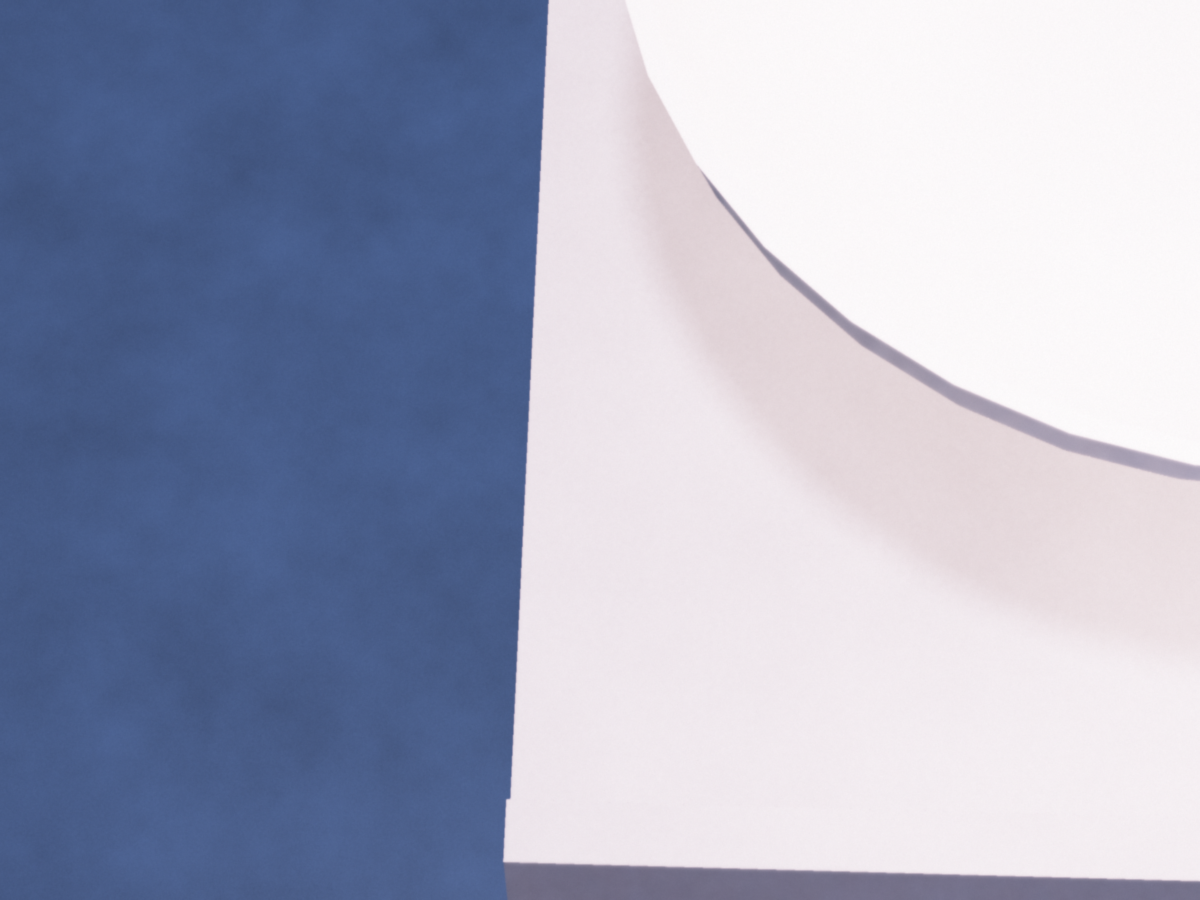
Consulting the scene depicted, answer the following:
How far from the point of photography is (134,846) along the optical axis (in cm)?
92.5

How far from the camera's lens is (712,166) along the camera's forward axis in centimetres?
32.3

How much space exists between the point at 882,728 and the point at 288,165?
760mm

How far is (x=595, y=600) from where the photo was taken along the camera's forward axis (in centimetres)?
34.8

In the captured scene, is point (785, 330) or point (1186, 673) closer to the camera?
point (1186, 673)

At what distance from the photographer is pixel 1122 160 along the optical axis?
0.38 m

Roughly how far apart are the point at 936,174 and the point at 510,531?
0.62 meters

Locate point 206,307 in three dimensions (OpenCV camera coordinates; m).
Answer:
(-0.158, -0.057, 1.032)

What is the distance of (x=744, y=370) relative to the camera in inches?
14.37

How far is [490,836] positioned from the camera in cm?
92.7

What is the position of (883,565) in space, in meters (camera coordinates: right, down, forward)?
(0.039, 0.016, 0.350)

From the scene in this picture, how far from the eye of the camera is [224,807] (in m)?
0.93

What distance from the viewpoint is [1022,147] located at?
378 millimetres

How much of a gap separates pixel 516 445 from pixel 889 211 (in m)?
0.64

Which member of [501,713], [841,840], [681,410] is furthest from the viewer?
[501,713]

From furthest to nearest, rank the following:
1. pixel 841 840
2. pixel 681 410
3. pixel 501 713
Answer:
pixel 501 713 > pixel 681 410 > pixel 841 840

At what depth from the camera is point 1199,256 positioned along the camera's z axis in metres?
0.37

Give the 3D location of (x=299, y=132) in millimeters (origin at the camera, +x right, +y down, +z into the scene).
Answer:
(-125, -132, 1072)

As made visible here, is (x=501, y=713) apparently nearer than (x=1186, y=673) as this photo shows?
No

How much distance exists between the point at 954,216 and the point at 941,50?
3.0 cm

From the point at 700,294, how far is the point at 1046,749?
0.08 metres

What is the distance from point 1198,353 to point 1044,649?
0.05m
